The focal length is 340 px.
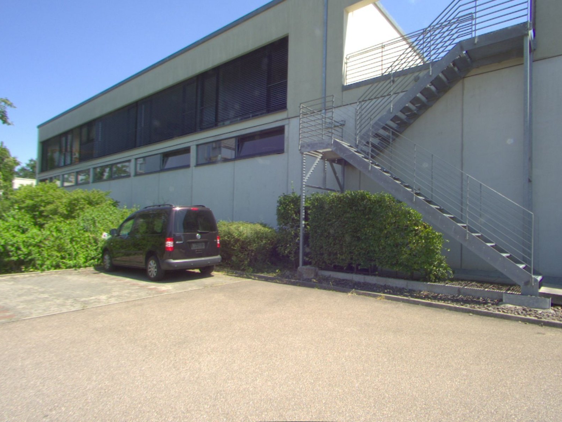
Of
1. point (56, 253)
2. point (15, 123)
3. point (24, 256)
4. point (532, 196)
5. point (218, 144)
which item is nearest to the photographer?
point (532, 196)

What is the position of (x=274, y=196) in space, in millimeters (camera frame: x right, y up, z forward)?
(-201, 515, 12668)

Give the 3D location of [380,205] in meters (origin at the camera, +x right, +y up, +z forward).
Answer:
(2.16, 0.11, 7.38)

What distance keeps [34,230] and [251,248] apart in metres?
6.22

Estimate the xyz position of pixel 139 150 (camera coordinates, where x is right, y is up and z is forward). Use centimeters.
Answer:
(-779, 319, 1954)

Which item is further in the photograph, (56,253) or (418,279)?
(56,253)

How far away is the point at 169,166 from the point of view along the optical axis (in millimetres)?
21494

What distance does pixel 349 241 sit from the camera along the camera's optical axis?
7866 millimetres

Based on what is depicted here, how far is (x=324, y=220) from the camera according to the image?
8347 millimetres

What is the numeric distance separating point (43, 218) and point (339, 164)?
1888cm

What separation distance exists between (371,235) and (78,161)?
2539 cm

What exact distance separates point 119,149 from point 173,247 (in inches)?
623

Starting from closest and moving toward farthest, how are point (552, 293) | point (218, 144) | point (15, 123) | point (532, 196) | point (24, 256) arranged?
1. point (552, 293)
2. point (532, 196)
3. point (24, 256)
4. point (15, 123)
5. point (218, 144)

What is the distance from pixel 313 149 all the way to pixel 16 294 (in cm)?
703

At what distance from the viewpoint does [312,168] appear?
11559 mm

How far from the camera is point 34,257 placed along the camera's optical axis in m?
10.1

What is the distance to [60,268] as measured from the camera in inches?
419

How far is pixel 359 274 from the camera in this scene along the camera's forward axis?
831 cm

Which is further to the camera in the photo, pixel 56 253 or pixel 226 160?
pixel 226 160

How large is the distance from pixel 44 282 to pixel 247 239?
4.89 metres

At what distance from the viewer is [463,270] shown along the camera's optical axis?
27.3ft

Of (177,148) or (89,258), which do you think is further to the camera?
(177,148)

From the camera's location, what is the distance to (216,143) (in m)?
16.3
